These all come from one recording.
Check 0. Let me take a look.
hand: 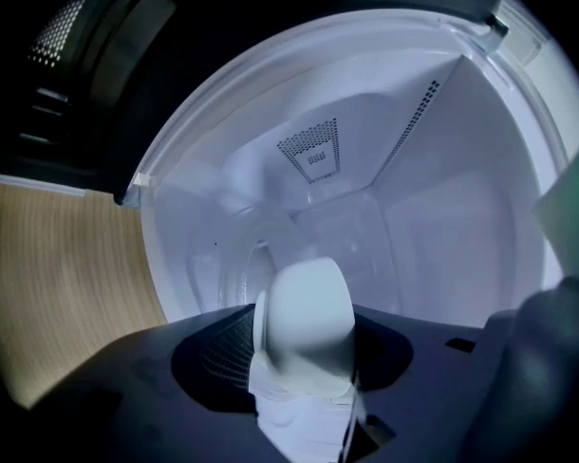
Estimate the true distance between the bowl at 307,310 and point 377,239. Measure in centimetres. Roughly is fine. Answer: Just about 25 cm.
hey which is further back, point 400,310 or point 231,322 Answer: Point 400,310, by depth.
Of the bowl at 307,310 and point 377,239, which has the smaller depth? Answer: The bowl at 307,310.
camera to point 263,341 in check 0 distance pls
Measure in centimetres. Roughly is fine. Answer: The depth is 7 cm.
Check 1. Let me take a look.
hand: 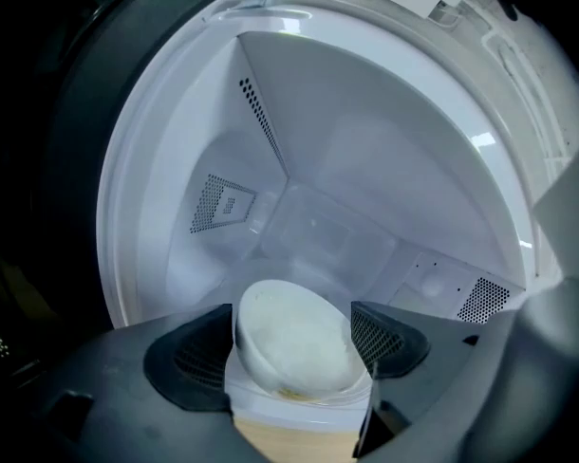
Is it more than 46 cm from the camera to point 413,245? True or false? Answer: false
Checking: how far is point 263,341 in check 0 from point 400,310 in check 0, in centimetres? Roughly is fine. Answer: About 30 cm apart.
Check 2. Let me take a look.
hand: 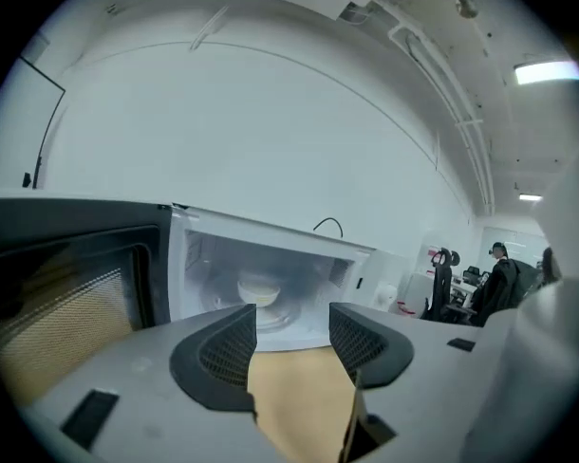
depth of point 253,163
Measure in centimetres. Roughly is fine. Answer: It's about 66 cm away.
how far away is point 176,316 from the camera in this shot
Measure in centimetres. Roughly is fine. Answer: 15 cm from the camera.
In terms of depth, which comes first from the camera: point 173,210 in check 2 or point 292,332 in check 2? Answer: It looks like point 173,210 in check 2 is nearer.
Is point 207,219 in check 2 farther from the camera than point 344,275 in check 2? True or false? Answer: false
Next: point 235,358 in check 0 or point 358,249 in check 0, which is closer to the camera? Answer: Point 235,358 in check 0, I think.
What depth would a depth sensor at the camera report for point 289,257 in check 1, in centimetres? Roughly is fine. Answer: It's roughly 30 cm from the lens.
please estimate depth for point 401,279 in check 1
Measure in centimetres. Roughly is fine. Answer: About 22 cm.
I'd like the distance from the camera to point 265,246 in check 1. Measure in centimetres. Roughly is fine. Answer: 29 cm, roughly.
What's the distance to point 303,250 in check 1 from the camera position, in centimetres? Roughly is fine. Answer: Estimated at 30 cm.
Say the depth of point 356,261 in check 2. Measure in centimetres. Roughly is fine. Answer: I'd estimate 23 cm.
